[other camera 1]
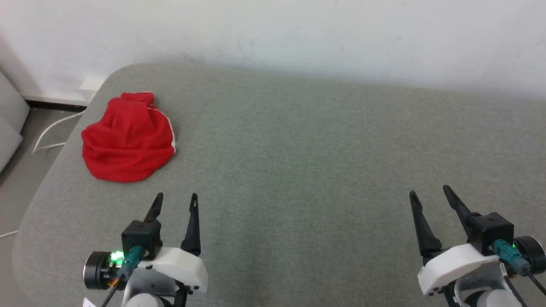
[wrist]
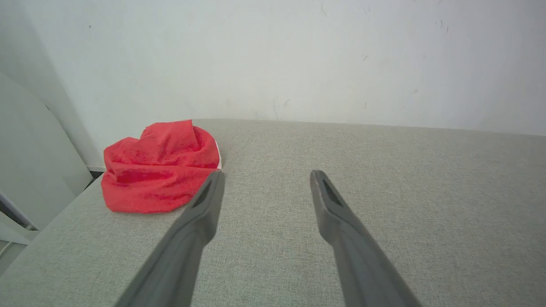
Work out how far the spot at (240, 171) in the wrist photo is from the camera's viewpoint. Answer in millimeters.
Close to 344 millimeters.
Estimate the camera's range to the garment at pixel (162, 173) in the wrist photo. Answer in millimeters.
It's about 285 millimeters away.
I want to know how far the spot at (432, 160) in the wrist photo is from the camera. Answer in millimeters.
347 millimeters or so.
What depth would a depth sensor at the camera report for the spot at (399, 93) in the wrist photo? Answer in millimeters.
600 millimeters, roughly.
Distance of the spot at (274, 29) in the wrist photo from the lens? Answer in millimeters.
I'd say 557 millimeters.
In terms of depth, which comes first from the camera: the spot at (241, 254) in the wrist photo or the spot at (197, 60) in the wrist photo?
The spot at (241, 254) in the wrist photo is closer to the camera.
